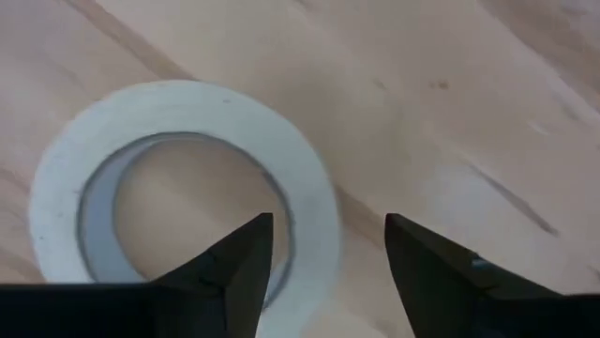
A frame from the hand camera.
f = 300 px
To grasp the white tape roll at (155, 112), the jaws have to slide left.
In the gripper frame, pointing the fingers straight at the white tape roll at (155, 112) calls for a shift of 6.0 cm left and 3.8 cm up.
